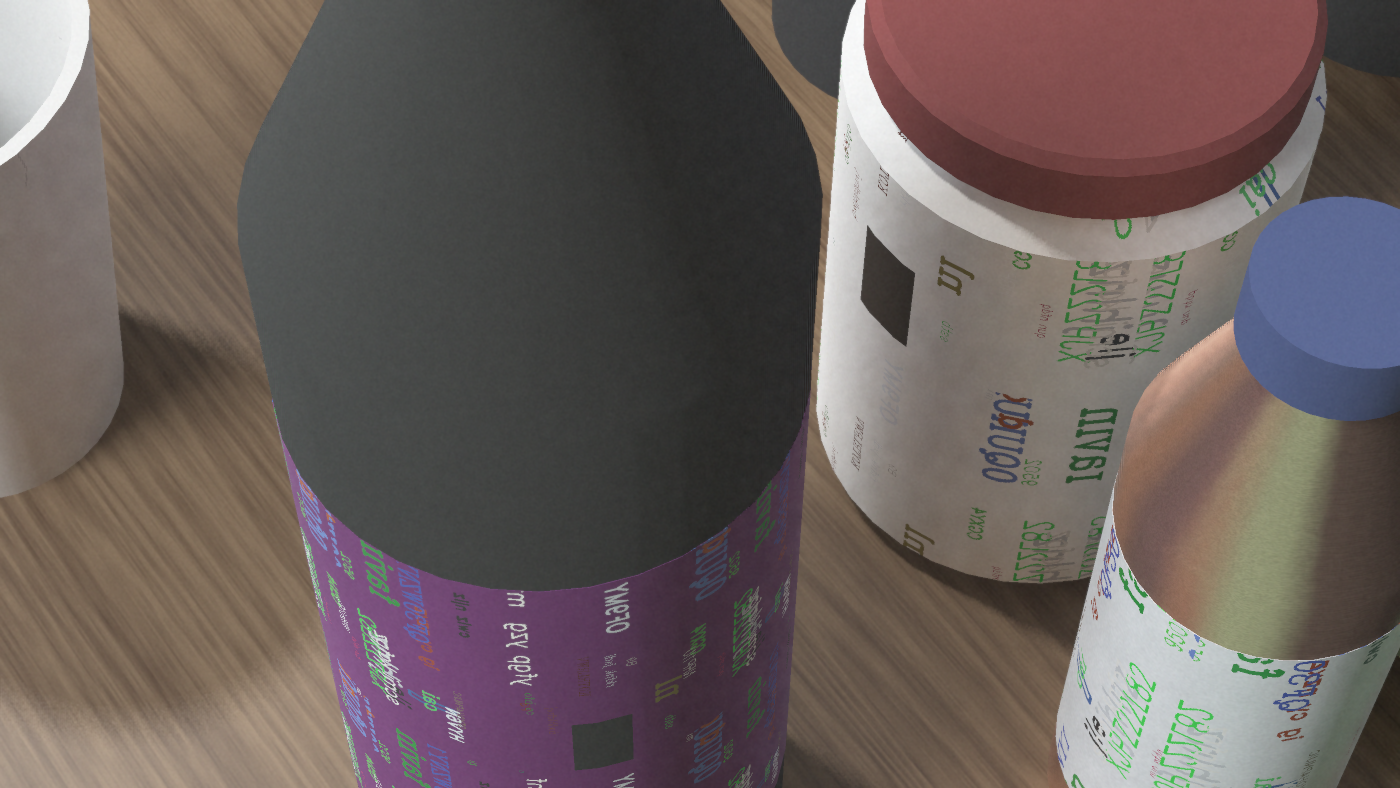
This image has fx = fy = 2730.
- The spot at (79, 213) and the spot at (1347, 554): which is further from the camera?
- The spot at (79, 213).
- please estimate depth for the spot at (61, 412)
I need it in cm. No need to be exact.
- About 53 centimeters.
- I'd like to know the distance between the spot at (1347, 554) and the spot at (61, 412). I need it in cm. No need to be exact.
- About 26 centimeters.
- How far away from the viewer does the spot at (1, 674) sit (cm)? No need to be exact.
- About 52 centimeters.
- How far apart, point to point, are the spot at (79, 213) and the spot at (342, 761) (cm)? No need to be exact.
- About 11 centimeters.
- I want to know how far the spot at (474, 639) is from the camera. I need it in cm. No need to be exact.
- About 38 centimeters.
